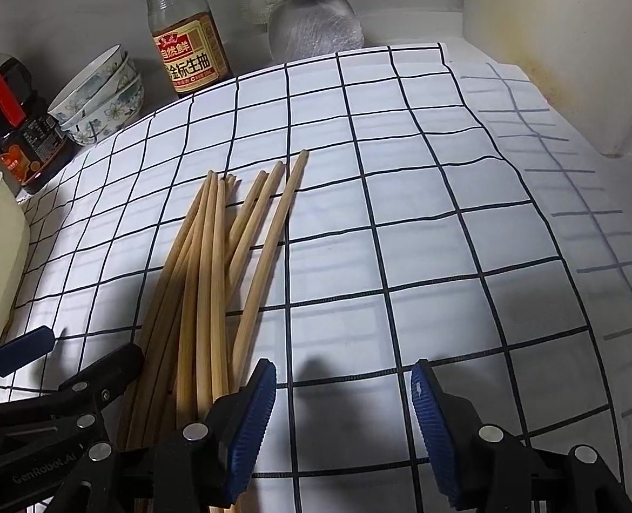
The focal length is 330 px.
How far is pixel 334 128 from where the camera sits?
0.235m

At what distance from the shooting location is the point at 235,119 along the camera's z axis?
0.266 meters

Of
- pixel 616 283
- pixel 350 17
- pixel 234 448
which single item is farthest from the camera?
pixel 350 17

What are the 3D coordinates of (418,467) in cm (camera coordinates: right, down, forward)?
(3.8, 8.0, 10.3)

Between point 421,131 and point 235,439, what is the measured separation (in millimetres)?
217

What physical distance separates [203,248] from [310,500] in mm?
138

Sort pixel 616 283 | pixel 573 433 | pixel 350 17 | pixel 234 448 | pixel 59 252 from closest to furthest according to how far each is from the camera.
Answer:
pixel 234 448
pixel 573 433
pixel 616 283
pixel 59 252
pixel 350 17

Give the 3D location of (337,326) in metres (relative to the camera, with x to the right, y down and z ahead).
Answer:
(0.010, 0.031, 0.147)

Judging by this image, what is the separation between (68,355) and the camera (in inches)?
6.68

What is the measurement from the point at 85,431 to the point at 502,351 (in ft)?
0.531

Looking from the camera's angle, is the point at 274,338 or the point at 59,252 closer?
the point at 274,338

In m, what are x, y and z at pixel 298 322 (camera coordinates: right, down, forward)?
(-0.008, 0.030, 0.152)

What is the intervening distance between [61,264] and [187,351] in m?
0.182

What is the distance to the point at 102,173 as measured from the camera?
0.923 ft

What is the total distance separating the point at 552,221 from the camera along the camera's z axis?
149 mm

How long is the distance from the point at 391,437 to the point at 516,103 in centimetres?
26.5

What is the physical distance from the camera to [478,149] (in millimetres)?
192

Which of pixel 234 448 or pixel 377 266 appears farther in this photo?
pixel 377 266

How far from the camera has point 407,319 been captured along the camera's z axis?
0.141m

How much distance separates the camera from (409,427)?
0.114 meters

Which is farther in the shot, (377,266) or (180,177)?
(180,177)

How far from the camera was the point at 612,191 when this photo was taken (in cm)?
15.9

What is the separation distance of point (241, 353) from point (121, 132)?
29.5 cm
